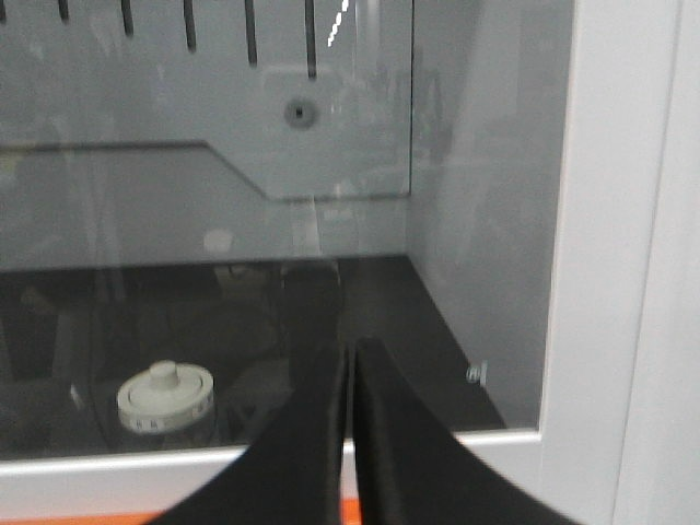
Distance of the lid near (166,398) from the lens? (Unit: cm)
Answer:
Approx. 45cm.
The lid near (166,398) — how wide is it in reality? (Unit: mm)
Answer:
Approx. 77mm.
